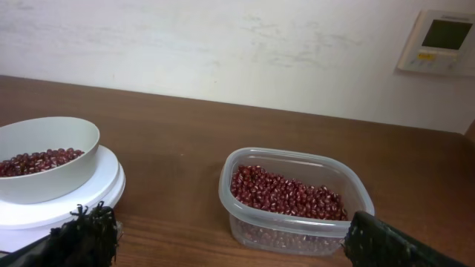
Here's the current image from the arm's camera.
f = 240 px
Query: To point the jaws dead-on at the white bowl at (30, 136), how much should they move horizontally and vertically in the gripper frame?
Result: Go 25.9 cm to the left and 5.8 cm down.
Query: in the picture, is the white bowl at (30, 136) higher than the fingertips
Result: Yes.
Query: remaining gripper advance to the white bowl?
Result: That'd be 19.8 cm.
